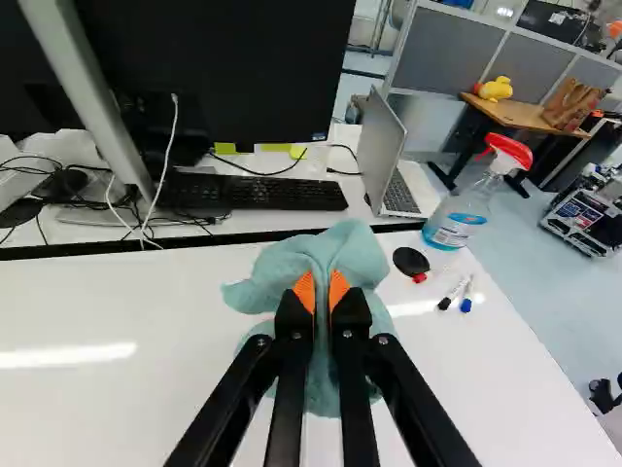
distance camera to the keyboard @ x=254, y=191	57.4 cm.
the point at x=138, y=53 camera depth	34.4 cm.
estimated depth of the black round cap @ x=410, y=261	54.0 cm.
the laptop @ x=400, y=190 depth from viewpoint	69.0 cm.
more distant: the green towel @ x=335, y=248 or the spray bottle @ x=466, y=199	The spray bottle.
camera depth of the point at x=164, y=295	39.4 cm.
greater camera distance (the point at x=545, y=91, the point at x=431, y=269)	The point at x=545, y=91.
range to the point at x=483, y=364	40.9 cm.
